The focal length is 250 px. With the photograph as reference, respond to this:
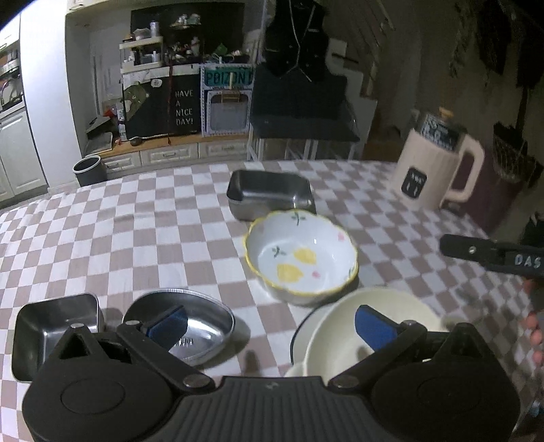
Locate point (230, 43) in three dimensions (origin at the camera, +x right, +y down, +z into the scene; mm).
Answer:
(-332, -1653, 1542)

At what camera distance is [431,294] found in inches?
13.11

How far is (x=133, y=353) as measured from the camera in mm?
73

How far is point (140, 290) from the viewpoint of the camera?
0.291 meters

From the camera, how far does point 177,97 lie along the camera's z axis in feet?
5.023

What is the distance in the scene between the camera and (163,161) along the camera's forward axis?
1799 millimetres

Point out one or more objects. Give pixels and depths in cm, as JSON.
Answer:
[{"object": "dark-rimmed plate", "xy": [299, 334], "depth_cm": 23.8}, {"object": "rectangular steel pan", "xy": [268, 193], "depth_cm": 45.2}, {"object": "cream two-handled bowl", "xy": [343, 326], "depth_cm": 24.1}, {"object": "lemon-print bowl", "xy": [301, 256], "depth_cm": 35.0}, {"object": "round steel bowl", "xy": [201, 326], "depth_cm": 26.8}]

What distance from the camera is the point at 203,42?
140.8cm

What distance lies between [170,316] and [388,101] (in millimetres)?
2916

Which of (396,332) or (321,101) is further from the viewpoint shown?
(321,101)

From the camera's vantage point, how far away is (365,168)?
23.38 inches

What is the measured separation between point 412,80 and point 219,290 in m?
2.976

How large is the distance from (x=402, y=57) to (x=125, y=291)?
2889mm

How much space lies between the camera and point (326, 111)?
180.2cm

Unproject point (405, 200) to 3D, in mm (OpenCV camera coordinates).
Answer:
(301, -106, 510)

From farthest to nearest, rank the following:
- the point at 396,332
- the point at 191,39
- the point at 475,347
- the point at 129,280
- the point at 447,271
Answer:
the point at 191,39 > the point at 447,271 > the point at 129,280 > the point at 396,332 > the point at 475,347

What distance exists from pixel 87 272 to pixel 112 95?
217.8 cm

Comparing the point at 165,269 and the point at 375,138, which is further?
the point at 375,138
